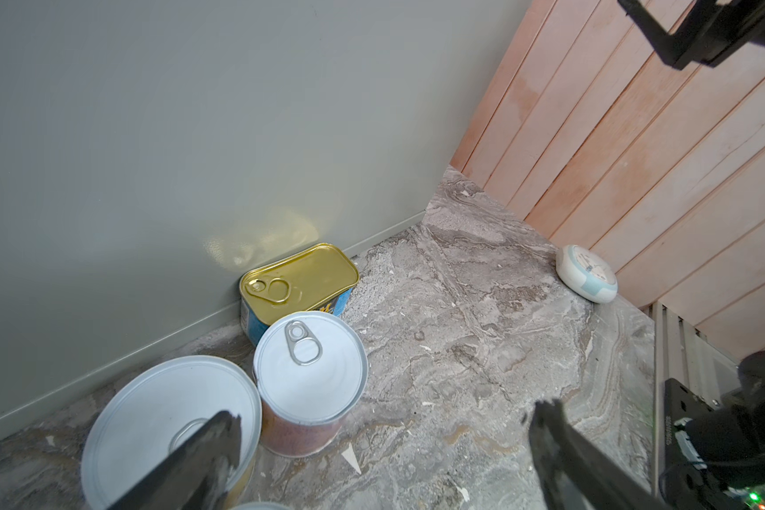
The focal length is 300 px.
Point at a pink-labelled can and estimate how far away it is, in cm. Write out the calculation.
Position in the image: (309, 370)
Edge pixels: (257, 389), (367, 378)
Size in the image = sqrt((367 - 257)^2 + (389 - 378)^2) = 111 px
Real size: about 7.0 cm
Distance = focal length * real size / size in the image = 300 * 7.0 / 111 = 18.9 cm
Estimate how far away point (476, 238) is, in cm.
50.1
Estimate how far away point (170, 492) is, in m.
0.064
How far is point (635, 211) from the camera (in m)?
0.562
